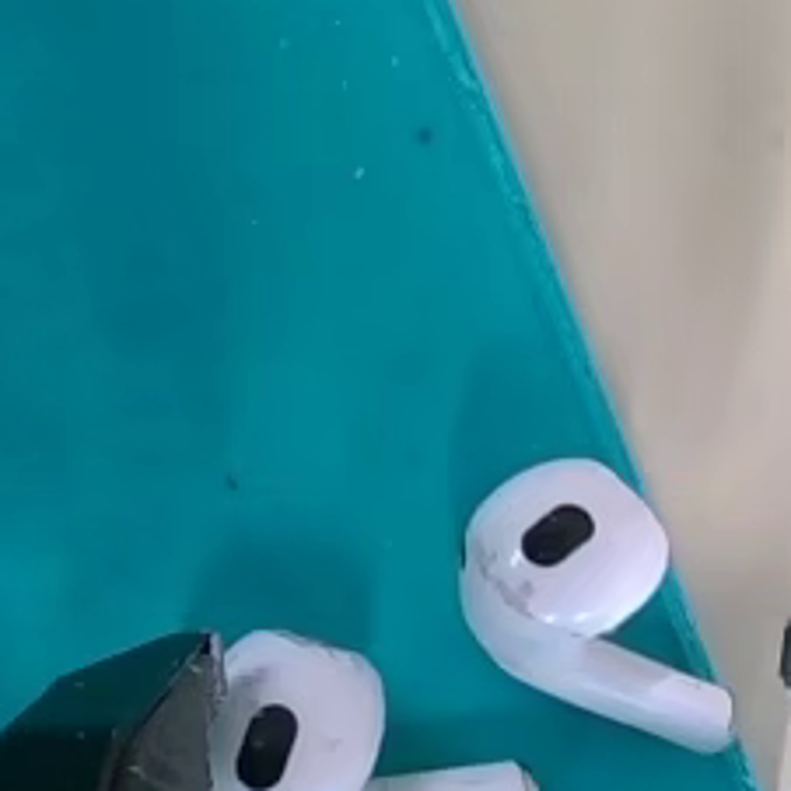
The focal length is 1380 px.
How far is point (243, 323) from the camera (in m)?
0.126
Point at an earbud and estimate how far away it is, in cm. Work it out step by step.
Location: (561, 547)
Edge pixels: (525, 474), (623, 721)
Apparent span = sqrt((623 - 525)**2 + (721 - 474)**2) = 266 px
Real span ~ 2.5 cm
Distance from the camera = focal length * real span / apparent span = 1380 * 2.5 / 266 = 13.0 cm
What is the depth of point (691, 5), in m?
0.139
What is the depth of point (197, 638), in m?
0.099
